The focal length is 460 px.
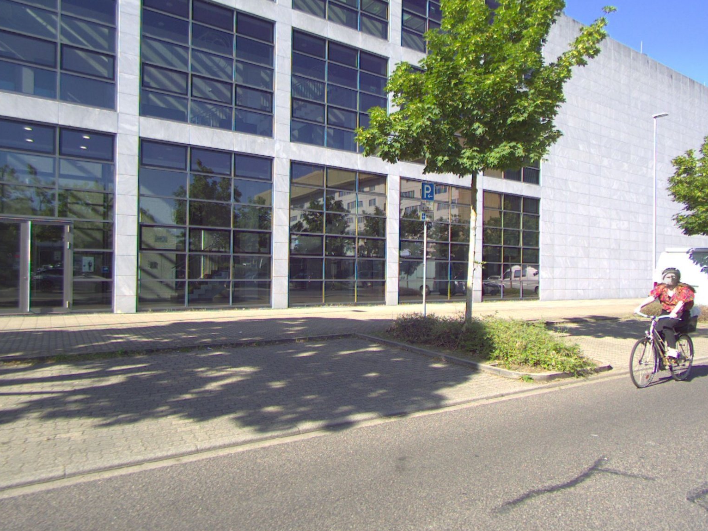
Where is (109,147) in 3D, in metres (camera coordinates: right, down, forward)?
(-7.35, -3.42, 13.21)

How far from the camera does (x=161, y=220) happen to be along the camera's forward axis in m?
14.1

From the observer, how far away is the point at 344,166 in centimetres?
1813

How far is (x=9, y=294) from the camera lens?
467 inches

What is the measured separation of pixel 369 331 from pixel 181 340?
13.1ft

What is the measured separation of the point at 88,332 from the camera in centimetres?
885

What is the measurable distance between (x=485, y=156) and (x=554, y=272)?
1965 centimetres

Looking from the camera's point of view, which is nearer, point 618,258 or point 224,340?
point 224,340

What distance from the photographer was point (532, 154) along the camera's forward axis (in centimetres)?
824

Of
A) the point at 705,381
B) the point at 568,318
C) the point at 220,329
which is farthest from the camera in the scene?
the point at 568,318

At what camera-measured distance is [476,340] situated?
27.1 ft

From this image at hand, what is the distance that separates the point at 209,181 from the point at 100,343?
17349 millimetres

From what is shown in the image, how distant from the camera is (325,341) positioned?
30.1 feet

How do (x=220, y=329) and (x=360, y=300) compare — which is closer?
(x=220, y=329)

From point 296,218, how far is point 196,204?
88.0 feet

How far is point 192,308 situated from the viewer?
13997 millimetres

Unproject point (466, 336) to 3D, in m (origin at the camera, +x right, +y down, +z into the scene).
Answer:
(2.08, 1.26, 8.60)

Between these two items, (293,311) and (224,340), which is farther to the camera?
(293,311)

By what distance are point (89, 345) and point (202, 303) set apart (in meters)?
7.44

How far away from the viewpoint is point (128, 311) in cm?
1287

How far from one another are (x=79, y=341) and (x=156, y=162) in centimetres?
786

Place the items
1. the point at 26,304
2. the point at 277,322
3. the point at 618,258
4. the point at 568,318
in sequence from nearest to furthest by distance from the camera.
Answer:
the point at 277,322 < the point at 26,304 < the point at 568,318 < the point at 618,258

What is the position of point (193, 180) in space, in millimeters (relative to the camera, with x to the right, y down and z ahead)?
(-8602, -4391, 23880)
